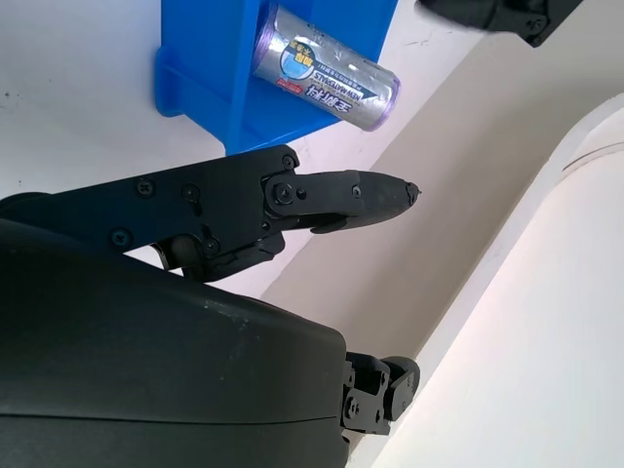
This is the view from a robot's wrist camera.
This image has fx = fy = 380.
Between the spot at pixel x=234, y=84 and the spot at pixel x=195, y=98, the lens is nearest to the spot at pixel x=234, y=84.
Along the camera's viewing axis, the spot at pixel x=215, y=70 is 20.7 cm out.
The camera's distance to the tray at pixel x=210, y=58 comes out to 20.7 cm.
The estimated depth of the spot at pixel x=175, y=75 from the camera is 23.7 cm.
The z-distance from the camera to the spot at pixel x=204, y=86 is 22.0 cm.
